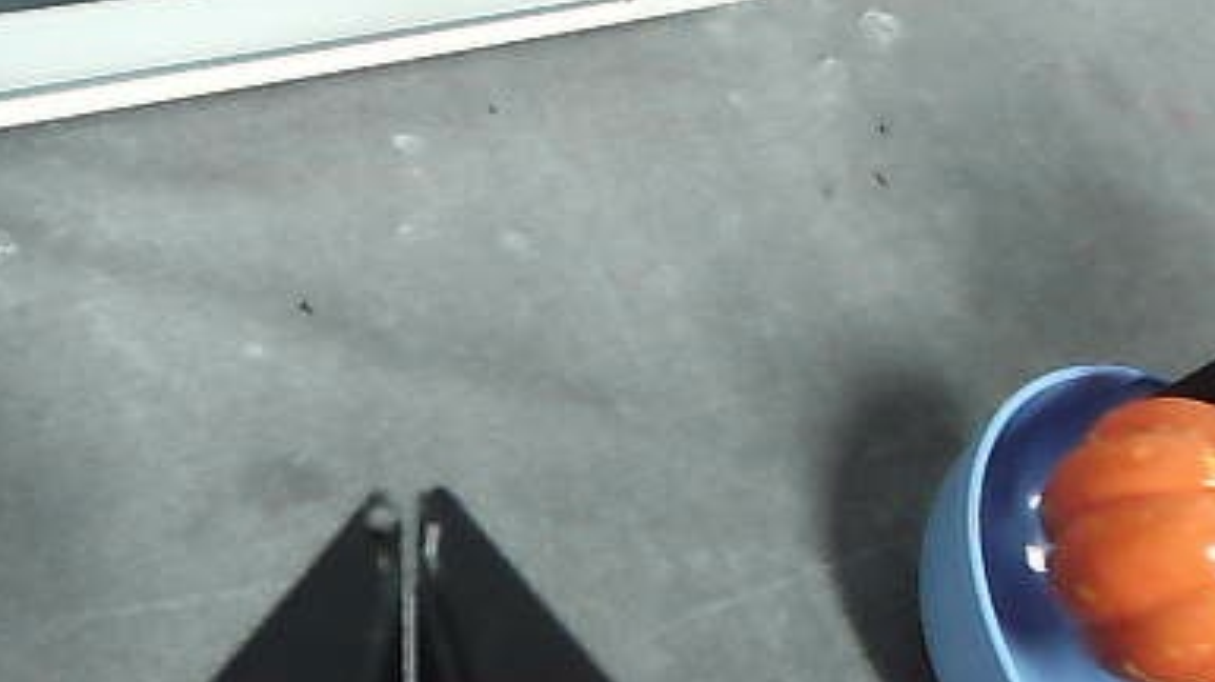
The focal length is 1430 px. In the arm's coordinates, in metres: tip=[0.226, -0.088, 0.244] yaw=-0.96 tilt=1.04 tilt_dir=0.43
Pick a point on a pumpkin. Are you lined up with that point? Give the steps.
Pumpkin: at (1194, 547)
Spot straight below the gripper: below the picture
Gap right in the picture ≈ 0.227 m
Gap up in the picture ≈ 0.082 m
Picture right, in the arm's axes = (cos(yaw), sin(yaw)) = (cos(-0.96), sin(-0.96)) = (0.574, -0.819)
Picture up, in the arm's axes = (-sin(yaw), cos(yaw)) = (0.819, 0.574)
Move = gap right · picture right + gap up · picture up = 0.227 · (0.574, -0.819) + 0.082 · (0.819, 0.574) = (0.197, -0.139) m
New position = tip + move = (0.226, -0.088) + (0.197, -0.139) = (0.423, -0.227) m
Length of the move = √(0.197² + (-0.139)²) = 0.241 m
Lined up (within 0.02 m)? 0.241 ≥ 0.02, so no
